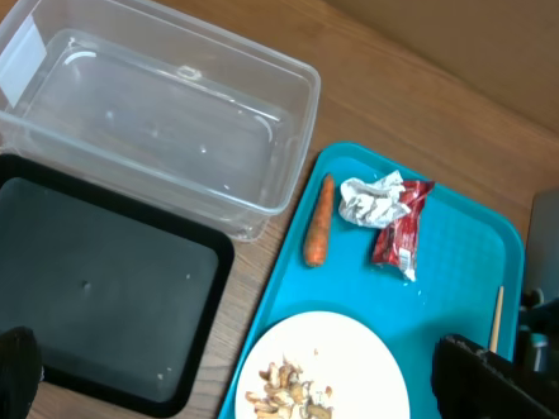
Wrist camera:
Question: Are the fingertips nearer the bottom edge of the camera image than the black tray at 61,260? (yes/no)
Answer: yes

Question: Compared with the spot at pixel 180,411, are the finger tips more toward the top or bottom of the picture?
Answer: top

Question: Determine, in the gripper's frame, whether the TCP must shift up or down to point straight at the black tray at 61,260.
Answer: down

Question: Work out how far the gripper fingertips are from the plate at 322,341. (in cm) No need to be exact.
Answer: approx. 39 cm

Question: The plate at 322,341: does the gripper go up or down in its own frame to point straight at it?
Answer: down

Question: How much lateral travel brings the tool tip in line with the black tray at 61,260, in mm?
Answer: left 184 mm

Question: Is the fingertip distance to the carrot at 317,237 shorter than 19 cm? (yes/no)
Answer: no

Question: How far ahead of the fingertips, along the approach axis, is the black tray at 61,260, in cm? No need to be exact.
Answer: approx. 29 cm

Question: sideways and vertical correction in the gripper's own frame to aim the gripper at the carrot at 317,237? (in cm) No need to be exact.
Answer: right 9 cm, down 17 cm

